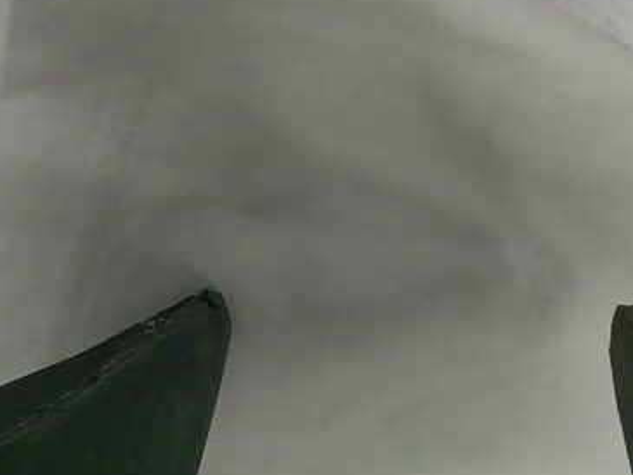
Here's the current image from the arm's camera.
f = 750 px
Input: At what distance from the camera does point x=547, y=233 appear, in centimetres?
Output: 16.4 cm
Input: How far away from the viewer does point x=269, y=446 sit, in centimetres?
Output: 17.6 cm
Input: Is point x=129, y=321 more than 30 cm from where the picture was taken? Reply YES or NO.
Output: NO
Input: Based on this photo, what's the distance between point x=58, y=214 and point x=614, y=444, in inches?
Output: 5.9 in
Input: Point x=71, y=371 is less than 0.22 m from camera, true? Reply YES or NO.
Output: YES
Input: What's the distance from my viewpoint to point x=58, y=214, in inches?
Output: 5.8 in
